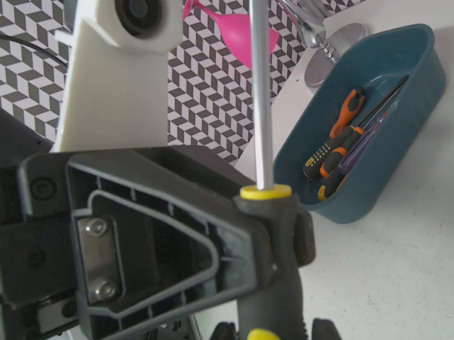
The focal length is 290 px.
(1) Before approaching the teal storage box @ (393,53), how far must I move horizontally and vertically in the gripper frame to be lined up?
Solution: Right: 18.2 centimeters, then up: 4.2 centimeters
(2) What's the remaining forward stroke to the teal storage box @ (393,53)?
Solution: Approximately 35.1 centimeters
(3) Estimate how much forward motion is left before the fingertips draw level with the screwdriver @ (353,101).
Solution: Approximately 34.1 centimeters
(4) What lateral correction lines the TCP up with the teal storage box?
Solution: Right: 18.2 centimeters
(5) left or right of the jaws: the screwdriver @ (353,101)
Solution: Right
